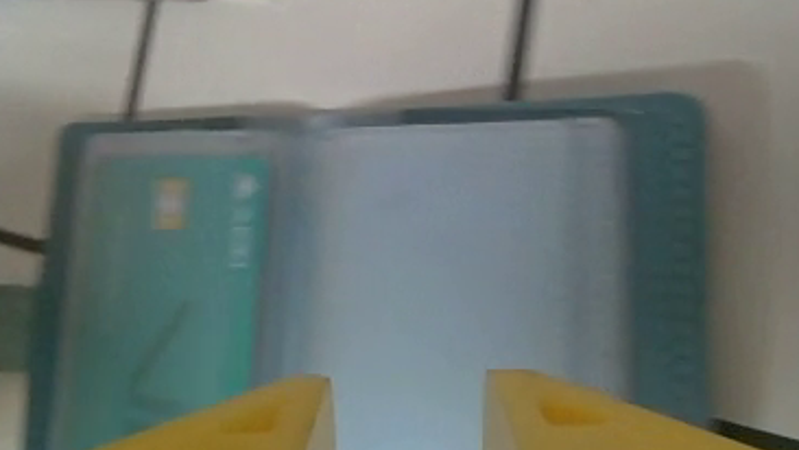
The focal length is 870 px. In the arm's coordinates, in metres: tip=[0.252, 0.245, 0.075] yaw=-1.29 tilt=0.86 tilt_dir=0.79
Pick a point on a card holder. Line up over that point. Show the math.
Card holder: pixel (664, 245)
Spot straight below the gripper: (595, 379)
Gap right in the image ≈ 0.016 m
Gap up in the image ≈ 0.020 m
Image right, in the arm's axes = (cos(yaw), sin(yaw)) = (cos(-1.29), sin(-1.29)) = (0.277, -0.961)
Image up, in the arm's axes = (-sin(yaw), cos(yaw)) = (0.961, 0.277)
Move = gap right × image right + gap up × image up = 0.016 × (0.277, -0.961) + 0.020 × (0.961, 0.277) = (0.024, -0.010) m
Target = tip + move = (0.252, 0.245) + (0.024, -0.010) = (0.276, 0.235) m
Distance to move = √(0.024² + (-0.010)²) = 0.026 m
Lined up before the move (within 0.02 m)? 0.026 ≥ 0.02, so no
